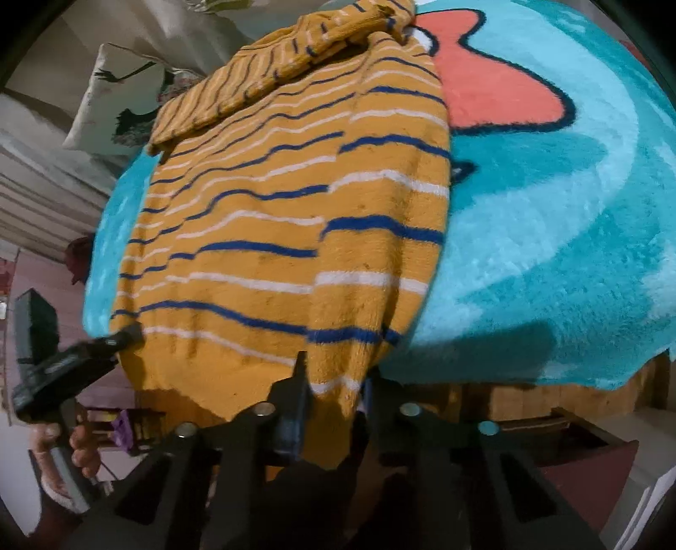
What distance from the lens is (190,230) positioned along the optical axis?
0.611 feet

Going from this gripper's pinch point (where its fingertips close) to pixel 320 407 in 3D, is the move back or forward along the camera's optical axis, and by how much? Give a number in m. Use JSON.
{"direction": "back", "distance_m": 0.034}

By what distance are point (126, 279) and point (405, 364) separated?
282 mm

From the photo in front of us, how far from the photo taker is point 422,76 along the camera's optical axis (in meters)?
0.111

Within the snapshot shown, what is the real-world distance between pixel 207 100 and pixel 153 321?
10.85 inches

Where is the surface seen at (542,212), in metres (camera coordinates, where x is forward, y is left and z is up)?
(0.090, -0.098, 0.036)

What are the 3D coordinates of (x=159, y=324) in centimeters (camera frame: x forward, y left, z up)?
(17.8, 14.2, -2.8)

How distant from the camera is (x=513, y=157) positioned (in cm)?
10.1

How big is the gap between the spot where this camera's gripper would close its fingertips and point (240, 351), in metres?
0.054

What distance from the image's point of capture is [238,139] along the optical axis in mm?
202

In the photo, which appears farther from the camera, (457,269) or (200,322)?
(200,322)

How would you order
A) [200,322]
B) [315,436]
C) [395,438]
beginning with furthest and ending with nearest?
[200,322] → [315,436] → [395,438]

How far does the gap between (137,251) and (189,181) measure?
0.334 feet

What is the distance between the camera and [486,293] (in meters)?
0.100

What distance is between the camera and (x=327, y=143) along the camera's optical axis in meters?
0.148

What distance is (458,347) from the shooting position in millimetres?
104

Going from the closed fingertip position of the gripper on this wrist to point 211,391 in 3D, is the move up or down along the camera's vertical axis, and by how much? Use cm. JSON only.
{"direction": "down", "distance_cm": 2.7}

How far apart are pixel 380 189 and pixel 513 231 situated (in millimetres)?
65

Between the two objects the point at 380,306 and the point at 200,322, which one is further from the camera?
the point at 200,322

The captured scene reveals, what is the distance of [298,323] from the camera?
125mm

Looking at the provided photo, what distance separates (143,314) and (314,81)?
263mm

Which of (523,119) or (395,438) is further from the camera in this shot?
(523,119)

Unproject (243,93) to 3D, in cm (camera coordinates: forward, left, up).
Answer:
(20.6, 9.4, 20.5)

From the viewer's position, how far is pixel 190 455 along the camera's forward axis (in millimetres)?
54

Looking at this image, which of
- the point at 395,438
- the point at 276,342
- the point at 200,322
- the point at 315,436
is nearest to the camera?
the point at 395,438

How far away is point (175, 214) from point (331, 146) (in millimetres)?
167

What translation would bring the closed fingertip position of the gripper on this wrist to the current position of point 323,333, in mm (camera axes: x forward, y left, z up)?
(-34, 5, 21)
